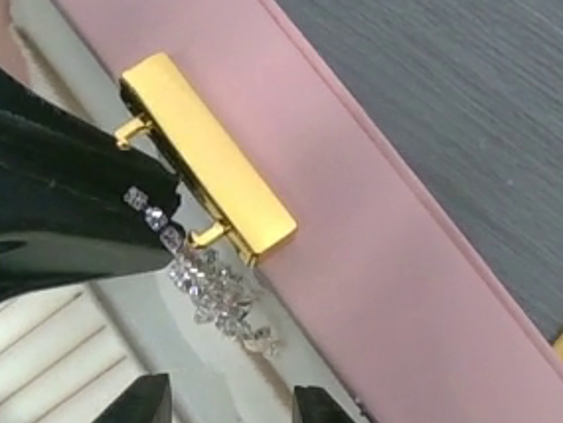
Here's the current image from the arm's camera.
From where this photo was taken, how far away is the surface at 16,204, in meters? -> 0.107 m
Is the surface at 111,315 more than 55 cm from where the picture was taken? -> No
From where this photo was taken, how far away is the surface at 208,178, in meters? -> 0.105 m
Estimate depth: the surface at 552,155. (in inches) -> 14.1 in
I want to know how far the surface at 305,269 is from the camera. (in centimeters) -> 10.5 cm
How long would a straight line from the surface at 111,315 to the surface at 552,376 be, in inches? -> 8.0 in
